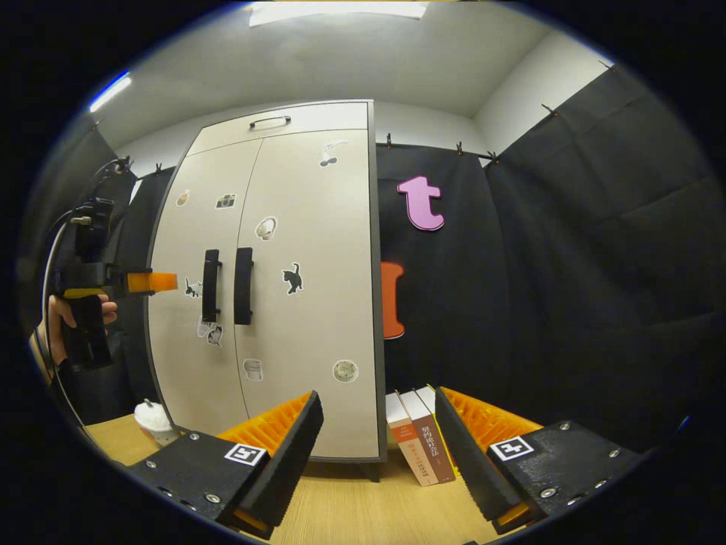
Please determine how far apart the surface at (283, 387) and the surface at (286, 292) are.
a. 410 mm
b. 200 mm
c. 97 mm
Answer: b.
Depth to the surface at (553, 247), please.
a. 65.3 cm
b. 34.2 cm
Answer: a.
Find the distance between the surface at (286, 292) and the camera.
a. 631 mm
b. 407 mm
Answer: b.
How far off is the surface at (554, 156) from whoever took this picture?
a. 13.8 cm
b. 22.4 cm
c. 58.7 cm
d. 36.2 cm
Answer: c.
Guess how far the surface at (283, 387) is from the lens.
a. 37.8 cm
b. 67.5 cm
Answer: a.
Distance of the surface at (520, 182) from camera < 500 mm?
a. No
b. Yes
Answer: a.
